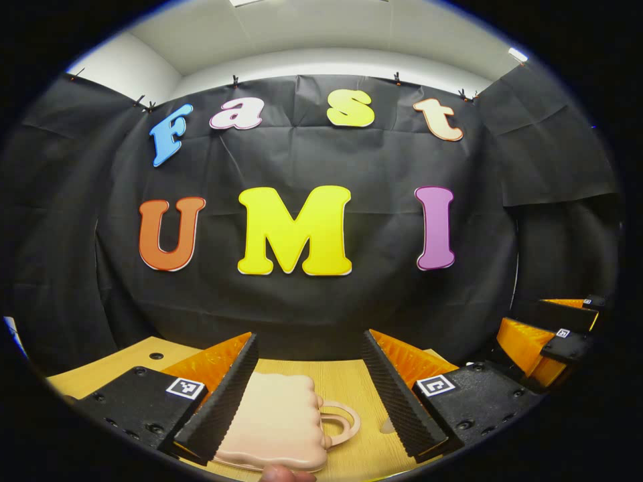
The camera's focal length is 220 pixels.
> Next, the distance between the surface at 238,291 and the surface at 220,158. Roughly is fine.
Close to 512 mm.
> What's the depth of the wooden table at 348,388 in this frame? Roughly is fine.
The camera is 426 mm from the wooden table at 348,388.
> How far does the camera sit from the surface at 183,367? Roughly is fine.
It's 74 mm away.
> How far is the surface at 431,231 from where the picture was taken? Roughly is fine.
The surface at 431,231 sits about 604 mm away.
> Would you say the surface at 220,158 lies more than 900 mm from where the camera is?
No.
